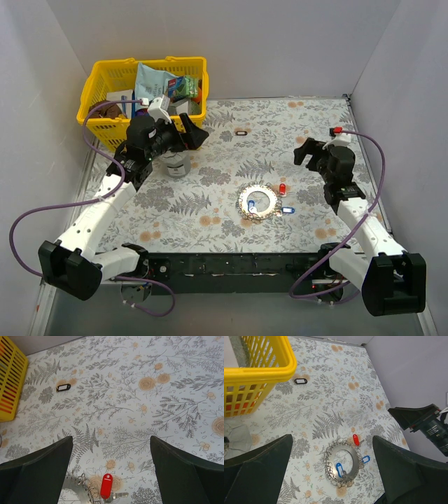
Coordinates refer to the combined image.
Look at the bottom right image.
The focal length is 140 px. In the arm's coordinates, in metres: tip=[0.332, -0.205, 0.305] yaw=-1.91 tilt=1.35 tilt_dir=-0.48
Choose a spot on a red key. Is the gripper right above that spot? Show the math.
Red key: at (356, 440)
Spot straight below the gripper: (274, 464)
Error right in the picture ≈ 0.288 m
Error up in the picture ≈ 0.115 m
Picture right, in the arm's axes = (cos(yaw), sin(yaw)) = (cos(-1.91), sin(-1.91)) = (-0.333, -0.943)
Picture up, in the arm's axes = (-sin(yaw), cos(yaw)) = (0.943, -0.333)
Move = error right * picture right + error up * picture up = 0.288 * (-0.333, -0.943) + 0.115 * (0.943, -0.333) = (0.013, -0.310) m
Goal = tip + move = (0.332, -0.205) + (0.013, -0.310) = (0.345, -0.515) m
Length of the move = sqrt(0.013^2 + (-0.310)^2) = 0.310 m
Lined up (within 0.02 m)? 0.310 >= 0.02, so no
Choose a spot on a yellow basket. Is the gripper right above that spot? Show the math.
Yellow basket: at (276, 369)
Spot straight below the gripper: (274, 464)
Error right in the picture ≈ -0.067 m
Error up in the picture ≈ 0.093 m
Picture right, in the arm's axes = (cos(yaw), sin(yaw)) = (cos(-1.91), sin(-1.91)) = (-0.333, -0.943)
Picture up, in the arm's axes = (-sin(yaw), cos(yaw)) = (0.943, -0.333)
Move = error right * picture right + error up * picture up = -0.067 * (-0.333, -0.943) + 0.093 * (0.943, -0.333) = (0.110, 0.032) m
Goal = tip + move = (0.332, -0.205) + (0.110, 0.032) = (0.442, -0.173) m
Length of the move = sqrt(0.110^2 + 0.032^2) = 0.115 m
Lined up (within 0.02 m)? 0.115 >= 0.02, so no
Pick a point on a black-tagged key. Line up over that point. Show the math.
Black-tagged key: at (301, 381)
Spot straight below the gripper: (274, 464)
Error right in the picture ≈ 0.036 m
Error up in the picture ≈ 0.285 m
Picture right, in the arm's axes = (cos(yaw), sin(yaw)) = (cos(-1.91), sin(-1.91)) = (-0.333, -0.943)
Picture up, in the arm's axes = (-sin(yaw), cos(yaw)) = (0.943, -0.333)
Move = error right * picture right + error up * picture up = 0.036 * (-0.333, -0.943) + 0.285 * (0.943, -0.333) = (0.257, -0.129) m
Goal = tip + move = (0.332, -0.205) + (0.257, -0.129) = (0.589, -0.334) m
Length of the move = sqrt(0.257^2 + (-0.129)^2) = 0.288 m
Lined up before the move (within 0.02 m)? 0.288 >= 0.02, so no
